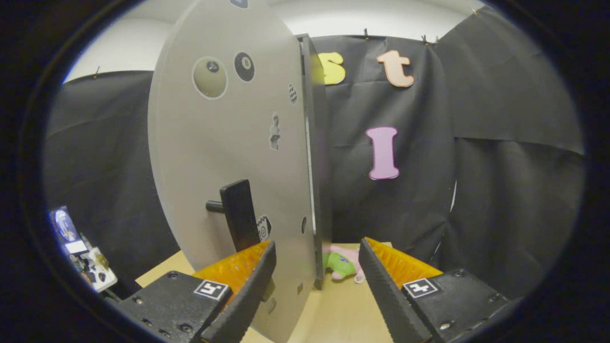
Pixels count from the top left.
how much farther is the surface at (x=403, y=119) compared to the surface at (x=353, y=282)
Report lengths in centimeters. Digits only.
30.4
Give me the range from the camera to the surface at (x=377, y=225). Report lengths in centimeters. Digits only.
106.9
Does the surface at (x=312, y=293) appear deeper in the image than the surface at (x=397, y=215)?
no
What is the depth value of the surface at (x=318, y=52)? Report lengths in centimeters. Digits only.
92.0
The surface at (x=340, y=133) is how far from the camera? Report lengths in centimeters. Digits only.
98.7
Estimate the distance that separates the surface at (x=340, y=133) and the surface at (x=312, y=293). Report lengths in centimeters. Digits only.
89.3
